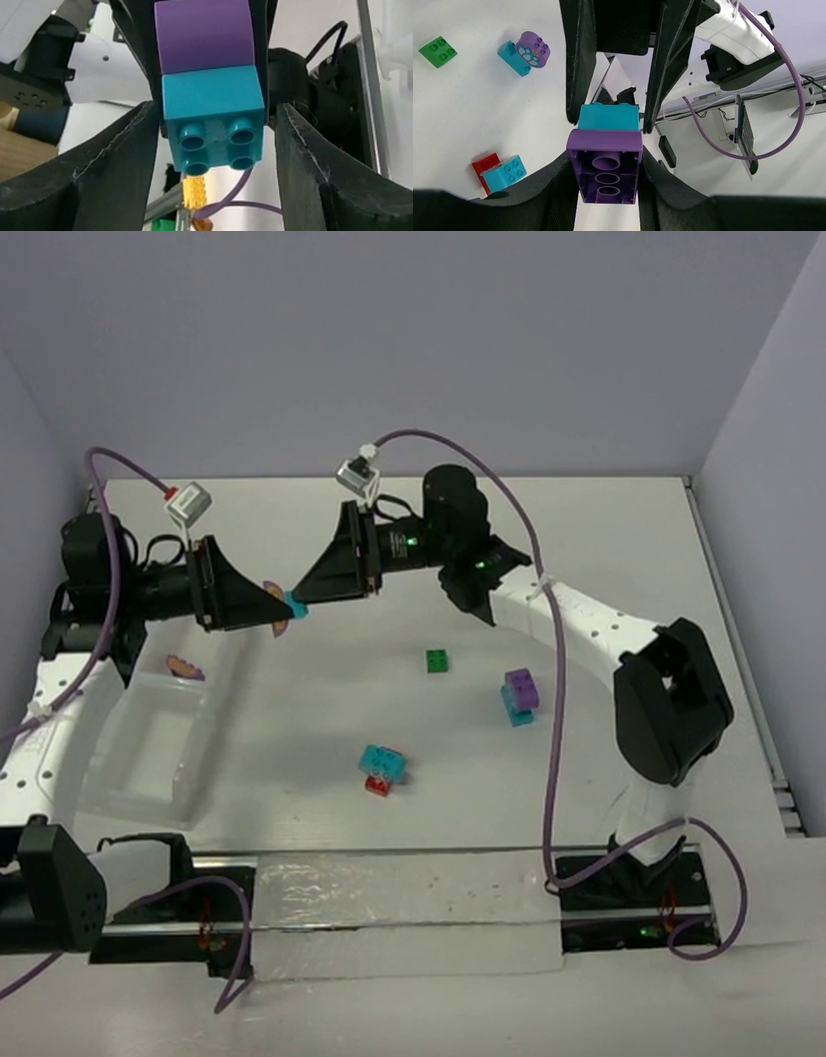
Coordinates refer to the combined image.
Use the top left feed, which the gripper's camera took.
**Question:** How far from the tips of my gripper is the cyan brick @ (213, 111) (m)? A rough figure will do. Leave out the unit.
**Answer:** 0.01

